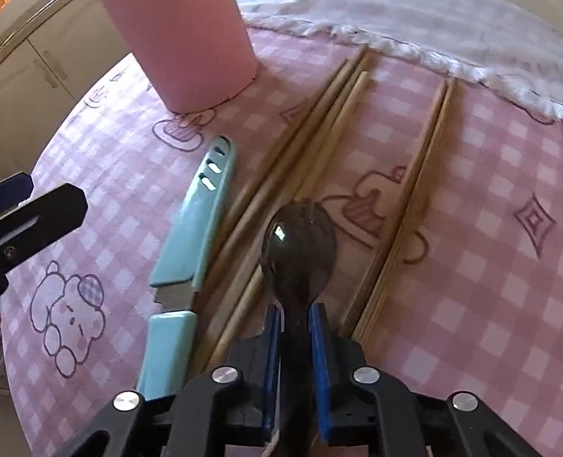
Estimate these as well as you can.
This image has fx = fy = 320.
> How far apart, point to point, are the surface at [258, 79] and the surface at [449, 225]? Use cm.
16.2cm.
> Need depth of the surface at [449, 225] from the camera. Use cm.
13.2cm.
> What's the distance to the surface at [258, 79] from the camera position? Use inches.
8.4in.
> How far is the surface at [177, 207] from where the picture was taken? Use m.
0.174m.
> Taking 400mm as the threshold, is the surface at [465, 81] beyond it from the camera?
No.
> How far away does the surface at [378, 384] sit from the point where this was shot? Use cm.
7.3cm.
